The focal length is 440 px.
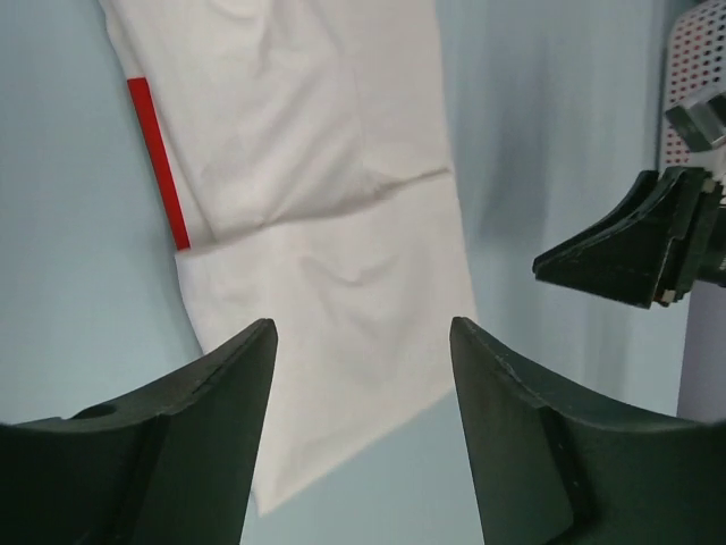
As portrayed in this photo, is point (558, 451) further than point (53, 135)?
No

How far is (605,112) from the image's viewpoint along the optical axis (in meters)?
0.508

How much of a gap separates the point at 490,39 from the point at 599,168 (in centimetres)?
22.3

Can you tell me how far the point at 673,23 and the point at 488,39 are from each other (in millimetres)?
367

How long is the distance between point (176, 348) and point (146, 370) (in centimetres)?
2.0

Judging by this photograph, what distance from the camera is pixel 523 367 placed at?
9.9 centimetres

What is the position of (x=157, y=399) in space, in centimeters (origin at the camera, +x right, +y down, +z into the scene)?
(-3.8, 2.4, 8.0)

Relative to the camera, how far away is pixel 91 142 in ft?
0.753

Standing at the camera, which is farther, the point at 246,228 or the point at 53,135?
the point at 246,228

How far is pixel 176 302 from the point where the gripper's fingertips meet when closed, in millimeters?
155

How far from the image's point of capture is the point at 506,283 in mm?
437

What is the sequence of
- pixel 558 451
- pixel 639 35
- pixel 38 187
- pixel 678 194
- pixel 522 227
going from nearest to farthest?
1. pixel 558 451
2. pixel 38 187
3. pixel 678 194
4. pixel 522 227
5. pixel 639 35

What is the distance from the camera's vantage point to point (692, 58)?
1.800ft

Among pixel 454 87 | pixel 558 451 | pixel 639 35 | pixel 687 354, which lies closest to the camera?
pixel 558 451

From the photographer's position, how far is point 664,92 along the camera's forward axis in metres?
0.582

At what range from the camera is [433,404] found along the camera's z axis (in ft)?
1.292

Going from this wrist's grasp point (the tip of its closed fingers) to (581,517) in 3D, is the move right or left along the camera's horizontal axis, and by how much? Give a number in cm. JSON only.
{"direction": "right", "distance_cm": 3.4}

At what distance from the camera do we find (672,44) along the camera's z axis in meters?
0.573

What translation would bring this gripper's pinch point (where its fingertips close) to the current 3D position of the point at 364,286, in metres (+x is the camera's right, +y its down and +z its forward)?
(0.002, -0.004, 0.183)

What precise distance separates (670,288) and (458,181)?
181 mm

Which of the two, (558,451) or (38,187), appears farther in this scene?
(38,187)

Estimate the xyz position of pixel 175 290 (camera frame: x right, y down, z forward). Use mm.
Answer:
(-110, 13, 259)

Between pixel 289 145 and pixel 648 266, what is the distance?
270 millimetres

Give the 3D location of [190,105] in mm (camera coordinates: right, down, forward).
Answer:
(-99, -93, 253)

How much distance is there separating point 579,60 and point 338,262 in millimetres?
361

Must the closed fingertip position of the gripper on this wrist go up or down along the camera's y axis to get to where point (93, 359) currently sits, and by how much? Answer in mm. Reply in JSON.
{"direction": "down", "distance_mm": 32}

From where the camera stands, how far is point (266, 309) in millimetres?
289
